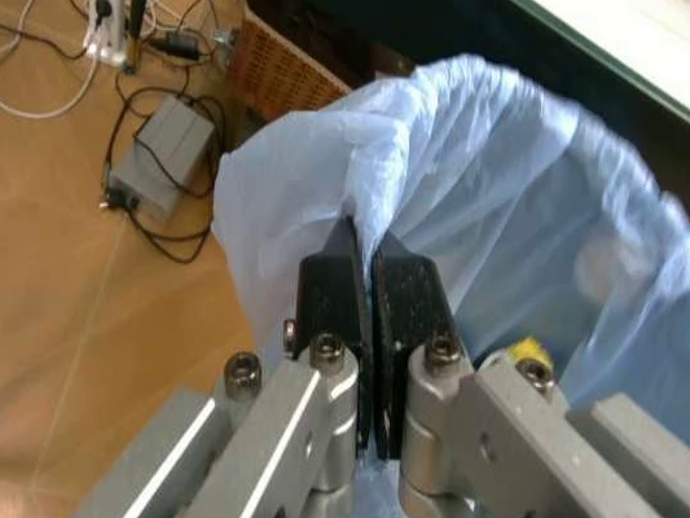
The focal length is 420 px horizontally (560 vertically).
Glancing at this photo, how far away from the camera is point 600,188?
21.6cm

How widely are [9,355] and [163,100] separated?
1.898ft

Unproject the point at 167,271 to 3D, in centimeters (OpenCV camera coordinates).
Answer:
(-37.8, 1.9, 86.9)

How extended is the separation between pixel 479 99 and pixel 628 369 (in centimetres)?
14.6

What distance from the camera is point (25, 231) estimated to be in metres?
0.77

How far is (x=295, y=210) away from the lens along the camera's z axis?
142mm

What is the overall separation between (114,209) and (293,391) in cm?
93.6

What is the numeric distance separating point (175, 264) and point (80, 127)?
13.15 inches

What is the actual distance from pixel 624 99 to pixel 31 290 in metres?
0.89

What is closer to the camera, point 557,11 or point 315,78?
point 557,11

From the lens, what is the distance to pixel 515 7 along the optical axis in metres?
0.18

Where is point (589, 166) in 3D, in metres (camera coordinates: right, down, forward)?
(0.121, -0.035, 0.212)

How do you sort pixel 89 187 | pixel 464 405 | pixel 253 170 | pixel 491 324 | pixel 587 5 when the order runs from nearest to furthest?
1. pixel 464 405
2. pixel 253 170
3. pixel 587 5
4. pixel 491 324
5. pixel 89 187

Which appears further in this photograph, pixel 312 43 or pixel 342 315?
pixel 312 43

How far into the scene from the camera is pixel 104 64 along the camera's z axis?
1.01m

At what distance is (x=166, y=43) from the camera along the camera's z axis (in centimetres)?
111.8

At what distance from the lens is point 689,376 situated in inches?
8.62

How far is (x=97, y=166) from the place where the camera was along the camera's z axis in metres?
0.90

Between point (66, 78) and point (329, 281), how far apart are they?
3.675 feet

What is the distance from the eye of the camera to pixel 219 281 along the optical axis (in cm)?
91.3

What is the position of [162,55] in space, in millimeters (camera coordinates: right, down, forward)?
(-507, -423, 1116)

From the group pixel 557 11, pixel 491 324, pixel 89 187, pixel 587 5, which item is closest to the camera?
pixel 557 11

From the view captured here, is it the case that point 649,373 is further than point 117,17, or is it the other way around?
point 117,17
